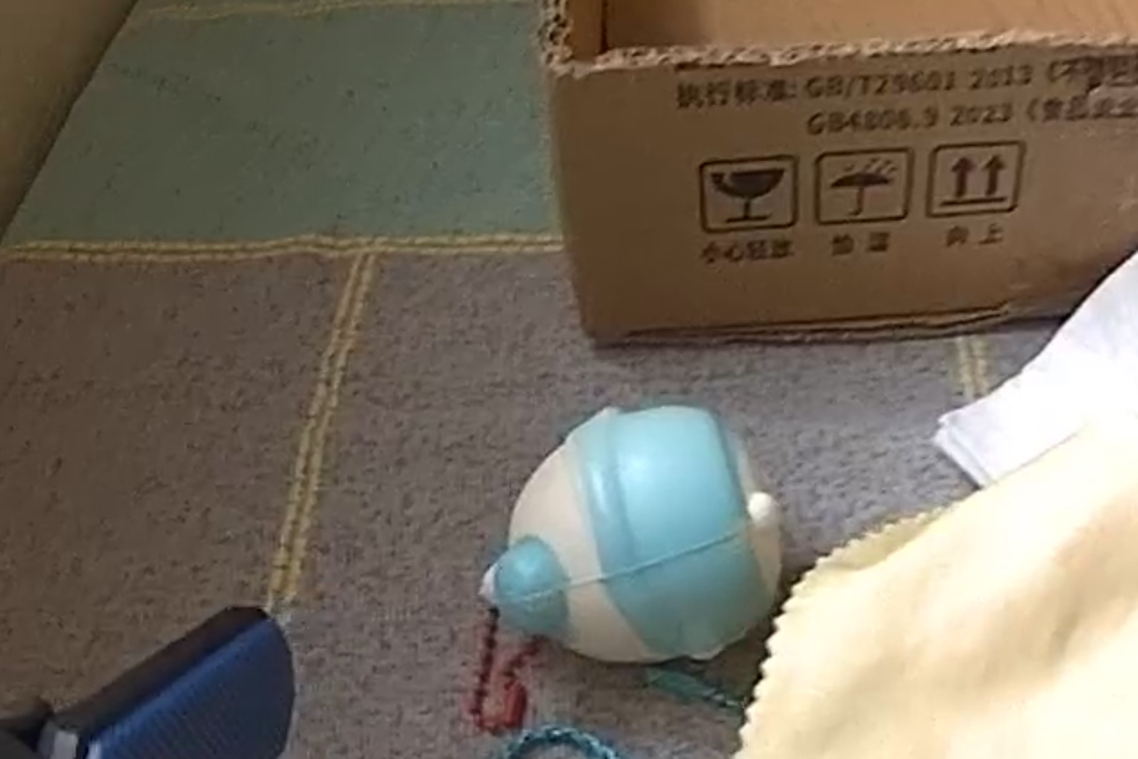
If the robot picked up the teal toy @ (x=631, y=535), it would carry it to the open cardboard box @ (x=1037, y=192) by moving it to the right in the frame.
Considering only the image's vertical axis, the way the teal toy @ (x=631, y=535) lies from the open cardboard box @ (x=1037, y=192) is down.
